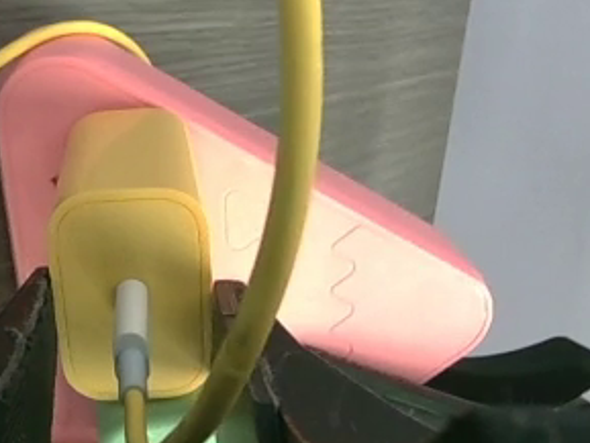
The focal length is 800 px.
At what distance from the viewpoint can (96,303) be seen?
0.14m

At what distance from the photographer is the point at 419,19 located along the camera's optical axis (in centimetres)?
38.6

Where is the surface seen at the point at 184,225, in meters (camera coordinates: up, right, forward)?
(-0.001, -0.018, 0.132)

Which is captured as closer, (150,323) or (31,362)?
(31,362)

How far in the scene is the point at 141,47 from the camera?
0.22 metres

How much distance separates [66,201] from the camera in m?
0.13

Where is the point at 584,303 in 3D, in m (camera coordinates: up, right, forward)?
(-0.047, 0.167, 0.506)

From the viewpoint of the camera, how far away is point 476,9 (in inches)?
17.68

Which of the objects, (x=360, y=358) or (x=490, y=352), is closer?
(x=360, y=358)

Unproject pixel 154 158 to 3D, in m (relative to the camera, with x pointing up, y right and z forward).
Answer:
(0.011, -0.025, 0.141)

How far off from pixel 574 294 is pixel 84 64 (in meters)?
0.41

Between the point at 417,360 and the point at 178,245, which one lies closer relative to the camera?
the point at 178,245

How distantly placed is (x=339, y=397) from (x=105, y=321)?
5.8 centimetres

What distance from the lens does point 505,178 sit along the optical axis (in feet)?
1.65

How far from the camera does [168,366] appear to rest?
14.1cm

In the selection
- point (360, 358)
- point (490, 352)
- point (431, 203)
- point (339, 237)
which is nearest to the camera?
point (339, 237)

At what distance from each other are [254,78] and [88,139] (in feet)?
0.44

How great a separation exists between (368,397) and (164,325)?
54 millimetres

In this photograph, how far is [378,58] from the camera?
35.8 cm

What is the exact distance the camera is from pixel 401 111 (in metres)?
0.39

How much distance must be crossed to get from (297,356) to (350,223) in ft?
0.29

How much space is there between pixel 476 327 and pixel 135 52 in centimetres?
11.2

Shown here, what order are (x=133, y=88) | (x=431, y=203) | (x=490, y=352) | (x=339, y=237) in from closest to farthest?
1. (x=133, y=88)
2. (x=339, y=237)
3. (x=431, y=203)
4. (x=490, y=352)
